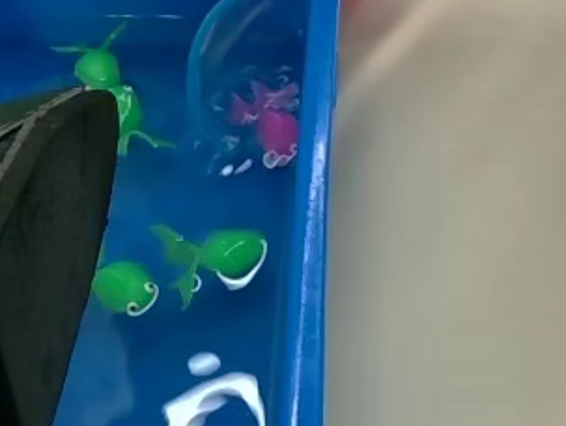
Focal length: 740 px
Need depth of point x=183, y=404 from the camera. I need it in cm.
About 24.4 centimeters from the camera.
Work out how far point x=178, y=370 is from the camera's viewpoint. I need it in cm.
Roughly 24.9 centimeters.
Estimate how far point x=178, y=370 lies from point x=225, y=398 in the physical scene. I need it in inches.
Around 0.7 inches, point to point.
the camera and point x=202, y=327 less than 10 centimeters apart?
No.
